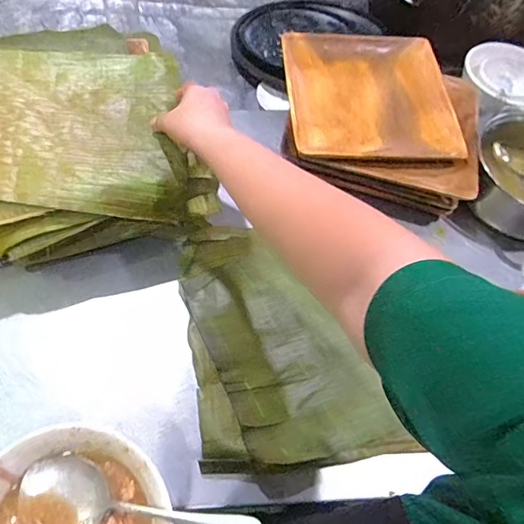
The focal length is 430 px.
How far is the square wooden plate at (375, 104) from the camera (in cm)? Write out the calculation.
Endpoints: (287, 93), (449, 97)
Physical span ~ 26.4 cm
Span in the image = sqrt((449 - 287)**2 + (97 - 93)**2) = 162 px
Distance = focal length * physical span / span in the image = 430 * 26.4 / 162 = 70.1 cm
